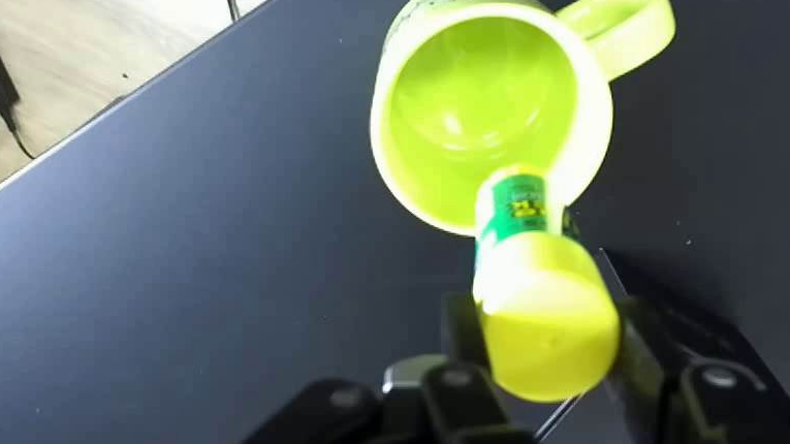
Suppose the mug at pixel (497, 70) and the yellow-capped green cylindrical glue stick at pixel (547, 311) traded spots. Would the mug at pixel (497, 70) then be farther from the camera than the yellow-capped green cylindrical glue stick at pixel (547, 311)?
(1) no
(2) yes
1
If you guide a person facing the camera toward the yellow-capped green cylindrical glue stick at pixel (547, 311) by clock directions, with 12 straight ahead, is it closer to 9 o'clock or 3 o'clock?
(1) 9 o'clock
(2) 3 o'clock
1
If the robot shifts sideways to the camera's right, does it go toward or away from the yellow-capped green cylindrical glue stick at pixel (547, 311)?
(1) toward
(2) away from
1
